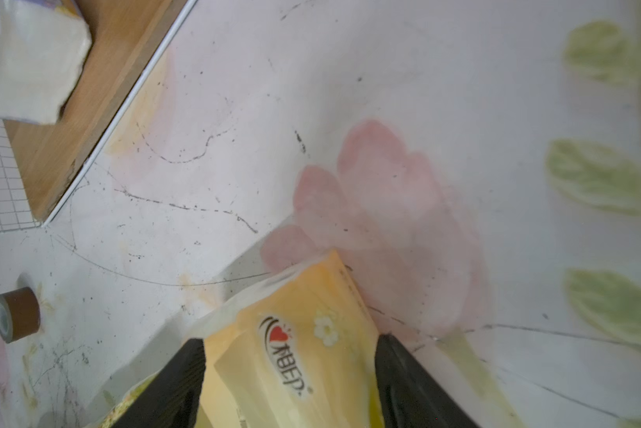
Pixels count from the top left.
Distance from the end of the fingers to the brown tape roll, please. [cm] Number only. 39.8
